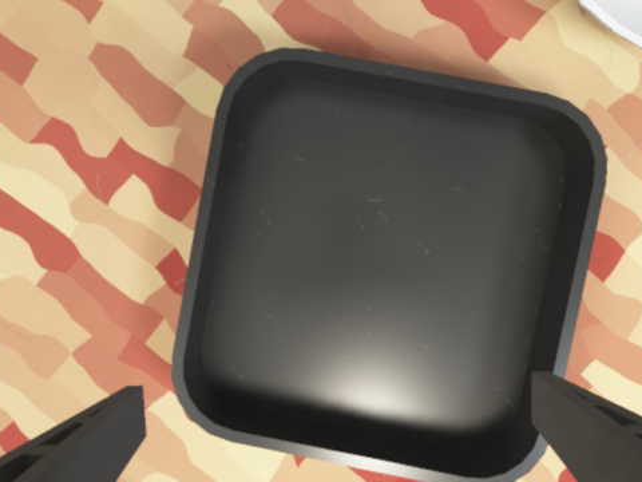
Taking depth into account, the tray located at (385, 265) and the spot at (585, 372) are 0.107 meters apart.
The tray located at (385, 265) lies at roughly 0.236 meters from the camera.
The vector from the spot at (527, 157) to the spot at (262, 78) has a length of 0.125 meters.
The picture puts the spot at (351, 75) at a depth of 0.215 meters.
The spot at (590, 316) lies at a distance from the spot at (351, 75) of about 0.157 meters.
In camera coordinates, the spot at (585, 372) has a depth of 0.236 meters.
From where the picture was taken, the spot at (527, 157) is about 0.231 meters away.
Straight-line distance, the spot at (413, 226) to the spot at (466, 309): 0.046 meters.
